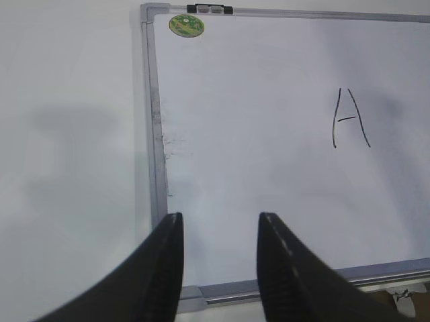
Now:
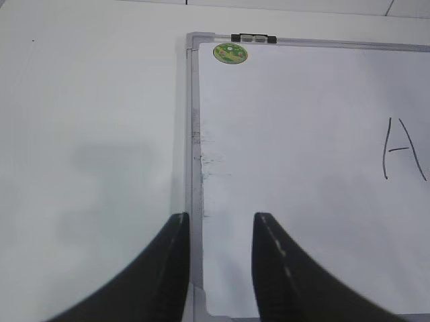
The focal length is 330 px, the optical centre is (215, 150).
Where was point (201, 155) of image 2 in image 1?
[163, 135]
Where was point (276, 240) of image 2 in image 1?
on the gripper
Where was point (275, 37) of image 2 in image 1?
[231, 8]
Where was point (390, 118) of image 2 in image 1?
[340, 89]
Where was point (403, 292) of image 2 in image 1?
[348, 249]
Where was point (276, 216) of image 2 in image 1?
[236, 190]
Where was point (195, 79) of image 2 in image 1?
[152, 55]
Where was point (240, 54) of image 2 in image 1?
[196, 26]
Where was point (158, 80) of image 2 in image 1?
[113, 57]
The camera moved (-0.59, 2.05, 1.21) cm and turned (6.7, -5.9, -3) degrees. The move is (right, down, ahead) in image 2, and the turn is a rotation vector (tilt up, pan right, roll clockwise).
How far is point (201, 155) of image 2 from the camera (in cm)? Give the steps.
Same point in image 1: (163, 135)
Lens distortion: small
With the camera's turn undone = (163, 135) rotated by (-6.7, 5.9, 3) degrees = (197, 172)
Parallax in y = 172 − 155 = 17 px
Pixels from centre = 172 − 150 = 22 px
Depth = (focal length × move down − pixels from centre × move ahead) / parallax = (330 × 2.05 − 22 × 1.21) / 17 = (676.5 − 26.62) / 17 = 649.88 / 17 = 38.2 cm
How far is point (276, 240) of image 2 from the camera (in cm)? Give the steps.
Same point in image 1: it moves with the camera, so can't triangulate
Depth by eye ≈ 9.5 cm
